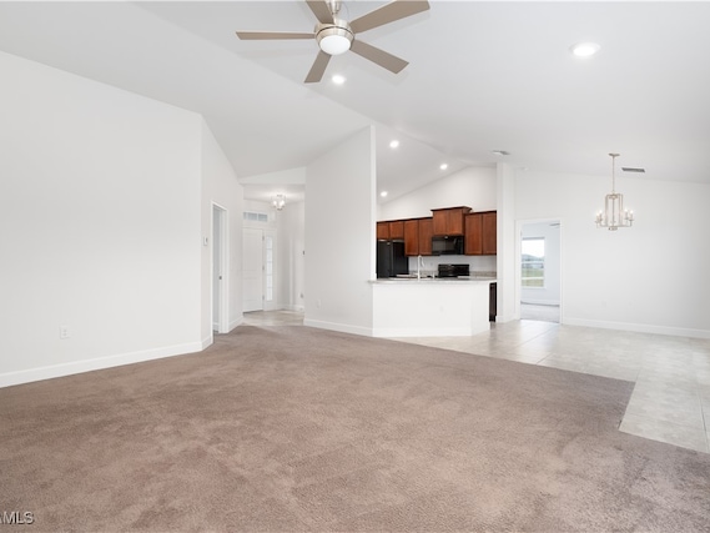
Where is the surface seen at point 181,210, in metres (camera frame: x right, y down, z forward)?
(-2.15, -0.70, 4.86)

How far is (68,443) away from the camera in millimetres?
2472

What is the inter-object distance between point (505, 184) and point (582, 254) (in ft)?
6.32

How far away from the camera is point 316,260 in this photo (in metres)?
7.21

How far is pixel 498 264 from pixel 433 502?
674cm

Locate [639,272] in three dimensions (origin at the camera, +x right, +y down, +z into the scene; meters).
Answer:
(4.79, 0.10, 6.79)

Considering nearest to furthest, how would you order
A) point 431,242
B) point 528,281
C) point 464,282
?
point 464,282 < point 431,242 < point 528,281

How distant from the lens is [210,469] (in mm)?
2183

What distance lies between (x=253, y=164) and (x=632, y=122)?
18.0 feet

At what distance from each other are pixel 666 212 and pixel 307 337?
6.11 m

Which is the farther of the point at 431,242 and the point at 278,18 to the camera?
the point at 431,242

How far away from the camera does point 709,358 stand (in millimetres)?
4956

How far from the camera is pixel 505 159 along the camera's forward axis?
23.5ft

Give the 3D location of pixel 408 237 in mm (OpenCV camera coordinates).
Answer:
(1308, -706, 9733)

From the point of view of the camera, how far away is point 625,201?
22.5 feet

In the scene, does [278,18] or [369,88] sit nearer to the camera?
[278,18]

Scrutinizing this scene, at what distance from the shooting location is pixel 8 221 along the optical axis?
3597 millimetres

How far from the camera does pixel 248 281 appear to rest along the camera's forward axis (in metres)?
9.31

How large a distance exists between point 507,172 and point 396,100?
4223mm

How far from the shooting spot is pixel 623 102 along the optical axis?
3.53 meters

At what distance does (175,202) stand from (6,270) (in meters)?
1.78

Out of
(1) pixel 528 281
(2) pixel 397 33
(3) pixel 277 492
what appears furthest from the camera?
(1) pixel 528 281

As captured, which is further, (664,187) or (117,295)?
(664,187)
